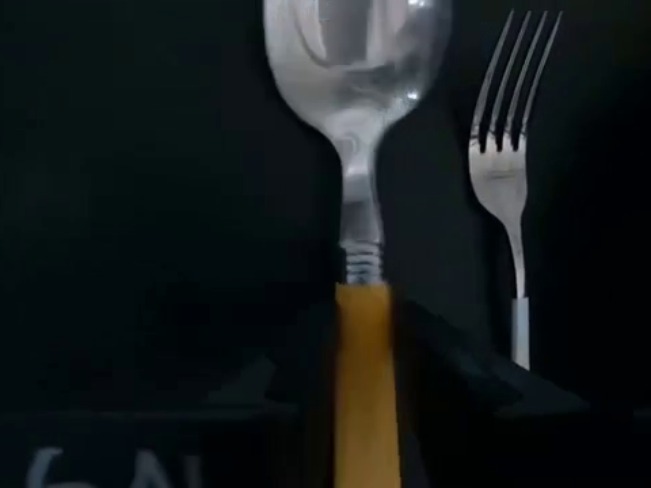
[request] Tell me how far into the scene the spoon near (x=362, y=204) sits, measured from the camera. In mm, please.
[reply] 110 mm from the camera.
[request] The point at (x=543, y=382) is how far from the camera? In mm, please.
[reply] I'd estimate 65 mm.
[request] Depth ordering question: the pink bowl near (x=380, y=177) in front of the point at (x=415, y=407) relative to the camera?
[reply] I don't see any pink bowl in this image.
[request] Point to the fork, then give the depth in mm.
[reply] (x=509, y=176), 129 mm
